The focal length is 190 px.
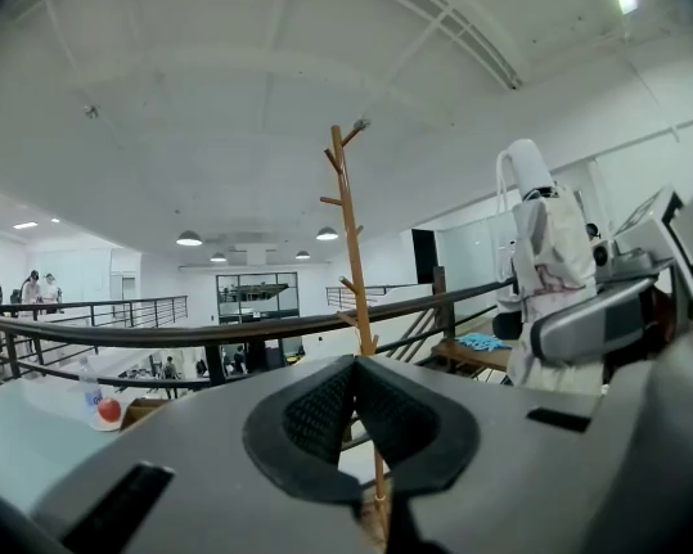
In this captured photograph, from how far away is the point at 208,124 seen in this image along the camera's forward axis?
2073 millimetres

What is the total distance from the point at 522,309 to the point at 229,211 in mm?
5663

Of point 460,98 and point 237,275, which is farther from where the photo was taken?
point 237,275

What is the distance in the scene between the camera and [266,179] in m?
3.609

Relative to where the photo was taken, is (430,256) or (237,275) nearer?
(430,256)

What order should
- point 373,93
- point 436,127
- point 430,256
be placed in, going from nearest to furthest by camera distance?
point 373,93
point 436,127
point 430,256

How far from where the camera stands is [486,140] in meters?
2.077

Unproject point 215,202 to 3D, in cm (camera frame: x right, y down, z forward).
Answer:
(-318.2, -174.6, 399.9)

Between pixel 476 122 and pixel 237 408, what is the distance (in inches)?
147.70

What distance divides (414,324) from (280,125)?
3881mm

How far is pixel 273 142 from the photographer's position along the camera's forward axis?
271.9cm

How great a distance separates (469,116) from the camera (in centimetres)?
215.3

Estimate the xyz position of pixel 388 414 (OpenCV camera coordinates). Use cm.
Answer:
(1.9, 6.2, 7.8)

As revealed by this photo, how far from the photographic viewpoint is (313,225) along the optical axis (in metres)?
5.817

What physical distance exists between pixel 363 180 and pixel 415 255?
2.117 m

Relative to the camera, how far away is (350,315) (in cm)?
94.5

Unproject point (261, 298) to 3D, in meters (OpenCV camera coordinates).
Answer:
(-3.098, 0.827, 6.835)

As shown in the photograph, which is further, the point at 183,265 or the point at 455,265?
the point at 183,265

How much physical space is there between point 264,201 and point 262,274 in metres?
3.341

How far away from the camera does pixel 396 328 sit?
3.151 m

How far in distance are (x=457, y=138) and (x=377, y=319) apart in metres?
3.302

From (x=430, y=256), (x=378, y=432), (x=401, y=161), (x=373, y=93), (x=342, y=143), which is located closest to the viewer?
(x=378, y=432)

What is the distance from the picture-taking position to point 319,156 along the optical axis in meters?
3.176
